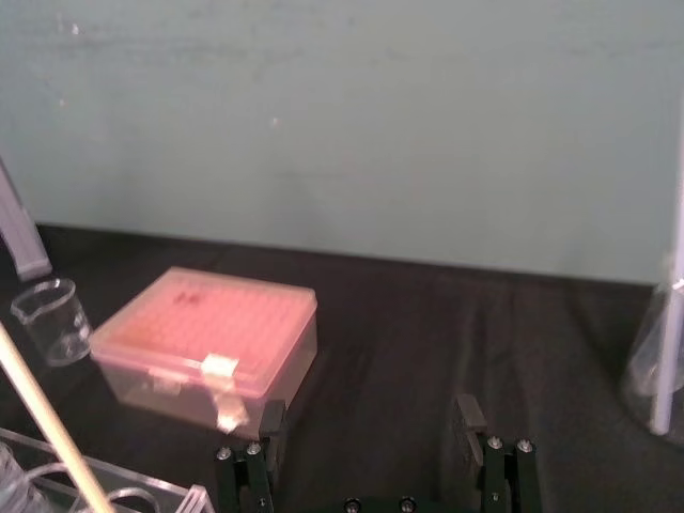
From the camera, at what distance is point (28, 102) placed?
0.756 metres

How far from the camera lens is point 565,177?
0.593 m

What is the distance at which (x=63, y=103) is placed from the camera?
0.739 m

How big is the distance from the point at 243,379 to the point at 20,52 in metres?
0.812

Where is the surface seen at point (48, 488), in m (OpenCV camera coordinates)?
(-0.163, 0.124, 0.229)

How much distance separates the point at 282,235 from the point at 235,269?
0.363 metres

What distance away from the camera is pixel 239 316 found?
10.40 inches

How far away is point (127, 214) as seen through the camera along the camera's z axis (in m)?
0.837

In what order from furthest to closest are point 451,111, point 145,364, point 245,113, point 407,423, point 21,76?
point 21,76 → point 245,113 → point 451,111 → point 407,423 → point 145,364

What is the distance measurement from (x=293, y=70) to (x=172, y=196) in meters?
0.341

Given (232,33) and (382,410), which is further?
(232,33)

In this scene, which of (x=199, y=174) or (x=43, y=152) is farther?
(x=43, y=152)

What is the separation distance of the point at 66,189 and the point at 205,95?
401 mm

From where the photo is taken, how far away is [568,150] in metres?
0.574

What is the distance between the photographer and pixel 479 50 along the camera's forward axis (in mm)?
541

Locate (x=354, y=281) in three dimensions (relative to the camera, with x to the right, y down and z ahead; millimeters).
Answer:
(7, 17, 387)

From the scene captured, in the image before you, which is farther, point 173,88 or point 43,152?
point 43,152

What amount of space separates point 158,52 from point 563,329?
678mm

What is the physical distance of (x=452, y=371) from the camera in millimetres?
292

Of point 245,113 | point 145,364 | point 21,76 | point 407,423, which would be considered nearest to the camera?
point 145,364

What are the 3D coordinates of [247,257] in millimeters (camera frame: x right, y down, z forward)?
(-101, -6, 432)

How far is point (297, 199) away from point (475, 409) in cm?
60.0

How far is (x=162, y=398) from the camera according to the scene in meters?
0.251
